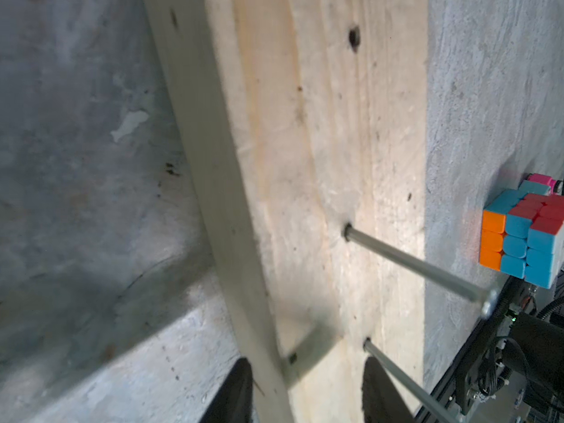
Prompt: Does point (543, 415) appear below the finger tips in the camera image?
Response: yes

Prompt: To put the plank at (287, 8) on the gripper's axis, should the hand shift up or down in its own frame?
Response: up

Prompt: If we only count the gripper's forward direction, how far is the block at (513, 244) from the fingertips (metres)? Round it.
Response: 0.15

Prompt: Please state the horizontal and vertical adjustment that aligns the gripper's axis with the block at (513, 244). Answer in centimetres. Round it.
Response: right 18 and down 6

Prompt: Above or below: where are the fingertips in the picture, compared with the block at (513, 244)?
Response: below

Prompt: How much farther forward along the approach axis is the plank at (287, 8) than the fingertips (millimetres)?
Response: 14

